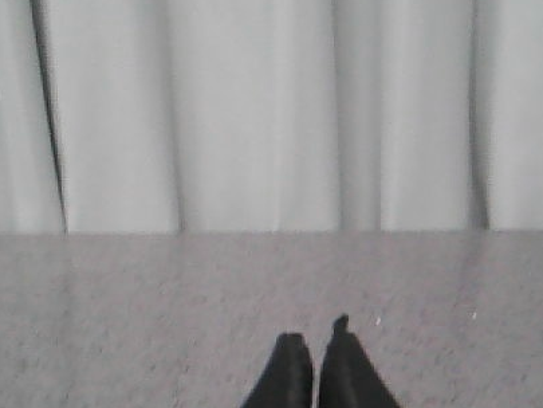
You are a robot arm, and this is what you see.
Question: how far is it the surface at (300, 27) to the surface at (323, 58)
(in centimetres)
Answer: 3.7 cm

Question: Tell me the distance from the camera to the surface at (113, 81). (in centimetres)
Answer: 60.3 cm

Question: From where this photo was taken, how far away is the surface at (413, 248)? (in centimetres)
Answer: 60.6 cm

Question: What's the camera's distance to the surface at (66, 73)? (in centimetres)
Answer: 59.7 cm

